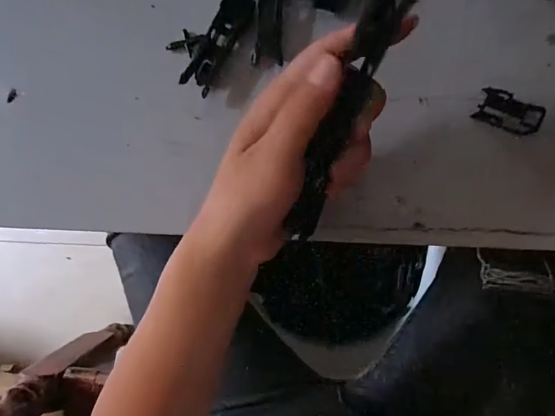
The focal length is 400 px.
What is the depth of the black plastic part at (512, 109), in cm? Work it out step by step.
Opposite edges: (478, 104), (540, 127)
True size ≈ 4.1 cm
Size in pixels = √((540 - 478)² + (127 - 104)²) = 66 px
Distance from the camera = focal length × true size / size in pixels = 400 × 4.1 / 66 = 24.8 cm
